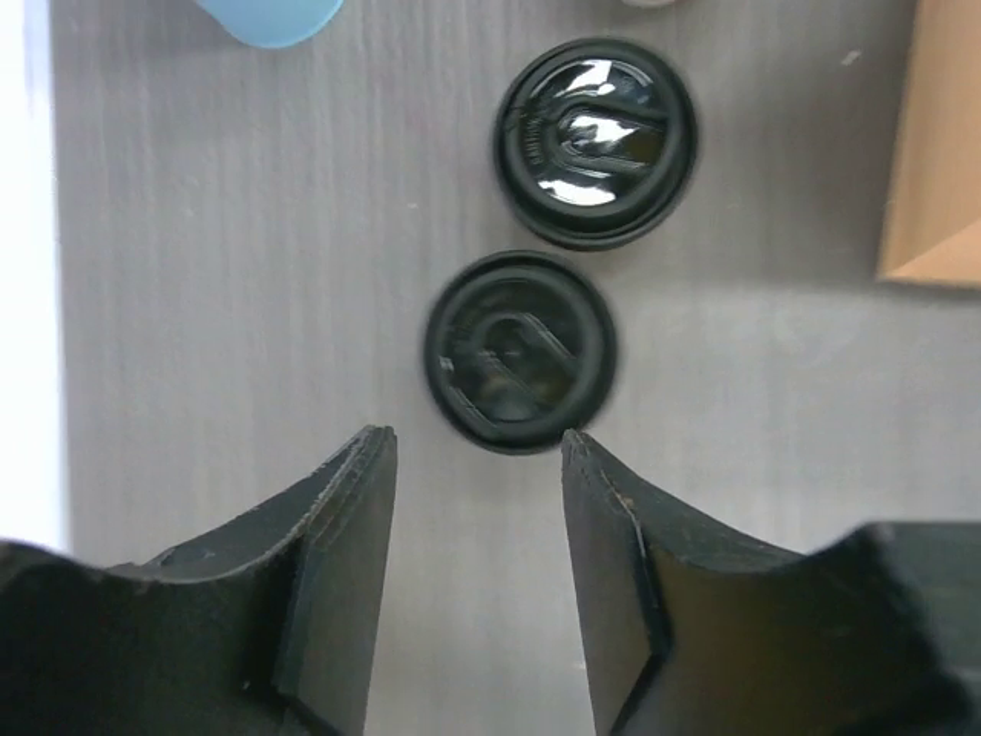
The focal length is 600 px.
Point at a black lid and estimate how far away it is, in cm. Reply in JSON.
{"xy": [518, 348], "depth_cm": 25.2}
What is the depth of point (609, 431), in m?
0.35
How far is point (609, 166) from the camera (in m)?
0.24
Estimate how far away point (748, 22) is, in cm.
32.7
